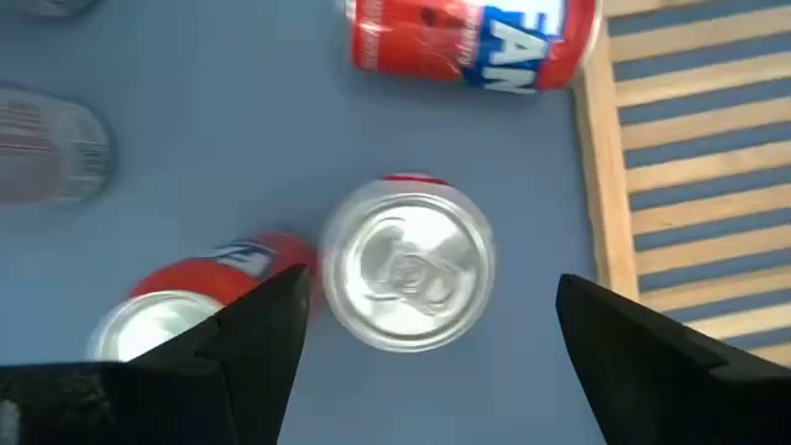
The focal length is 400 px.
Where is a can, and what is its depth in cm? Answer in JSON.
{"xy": [501, 45], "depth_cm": 15.6}
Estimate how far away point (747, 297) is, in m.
0.259
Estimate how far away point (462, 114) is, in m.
0.243
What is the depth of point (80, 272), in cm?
24.6
